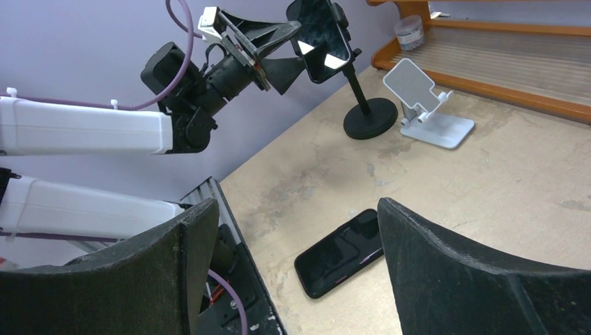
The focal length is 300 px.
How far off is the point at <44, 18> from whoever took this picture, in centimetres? Around 49.3 cm.
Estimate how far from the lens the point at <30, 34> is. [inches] It's roughly 19.5 in from the lens.
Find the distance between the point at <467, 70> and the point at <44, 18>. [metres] About 0.756 m.
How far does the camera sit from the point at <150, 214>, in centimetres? About 39.9 cm.
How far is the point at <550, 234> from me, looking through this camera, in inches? I'd say 13.3 in.
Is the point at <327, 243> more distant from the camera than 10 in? Yes.
